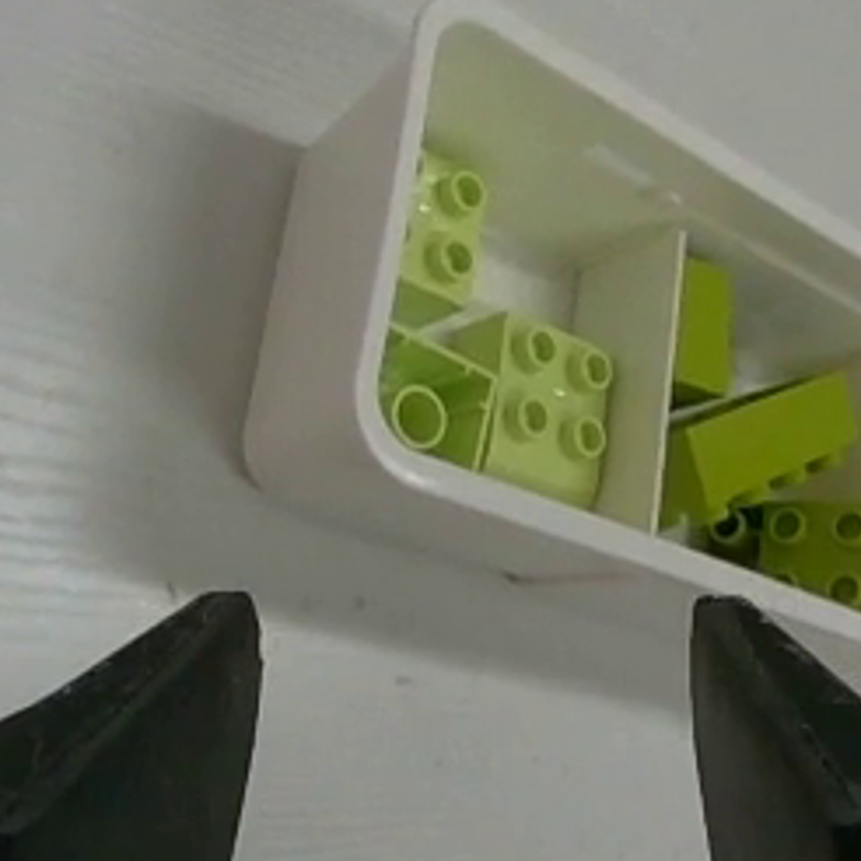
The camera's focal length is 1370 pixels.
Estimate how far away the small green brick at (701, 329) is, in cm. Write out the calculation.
Physical size ≈ 3.4 cm
Edges: (701, 260), (701, 400)
Size in pixels = 400 - 260 = 140 px
Distance = focal length · physical size / size in pixels = 1370 · 3.4 / 140 = 33.3 cm
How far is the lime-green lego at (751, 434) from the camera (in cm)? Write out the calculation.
Physical size ≈ 2.4 cm
Edges: (740, 400), (771, 493)
Size in pixels = √((771 - 740)² + (493 - 400)²) = 98 px
Distance = focal length · physical size / size in pixels = 1370 · 2.4 / 98 = 33.6 cm
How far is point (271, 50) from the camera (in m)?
0.300
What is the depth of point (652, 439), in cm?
30.1
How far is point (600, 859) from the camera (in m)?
0.326
